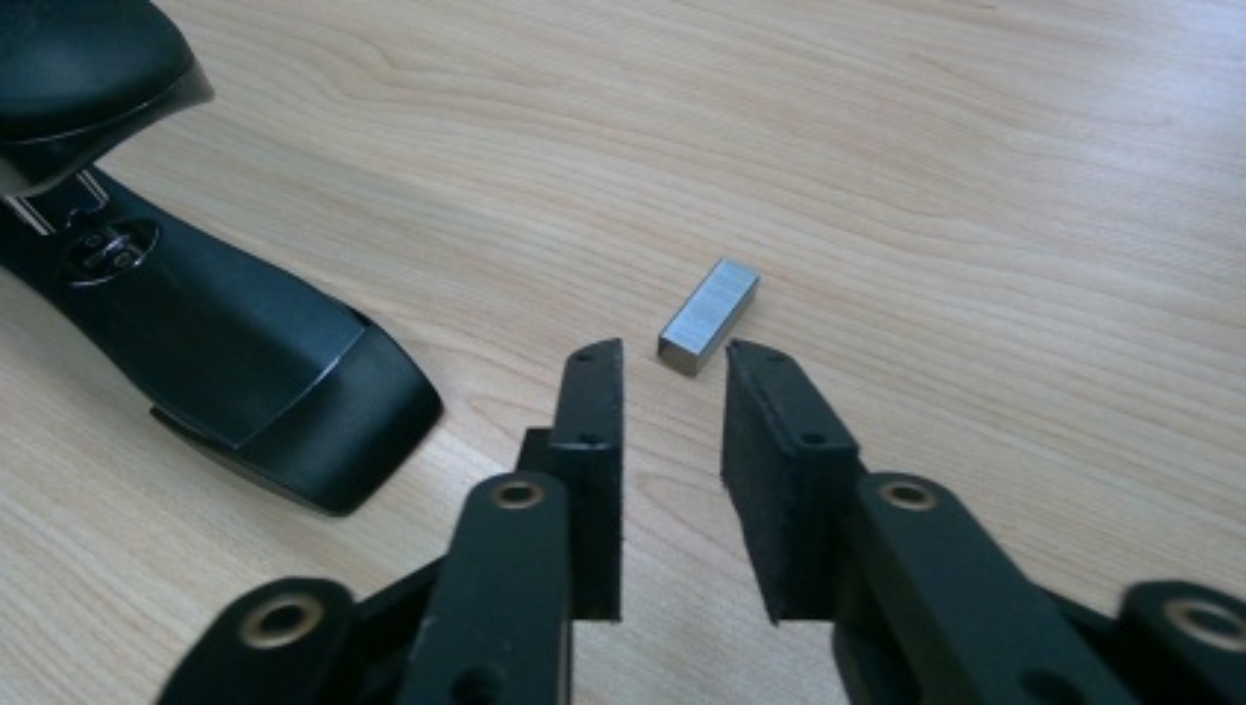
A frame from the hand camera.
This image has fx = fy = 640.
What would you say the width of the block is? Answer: I'd say 14mm.
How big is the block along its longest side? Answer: Probably 36mm.
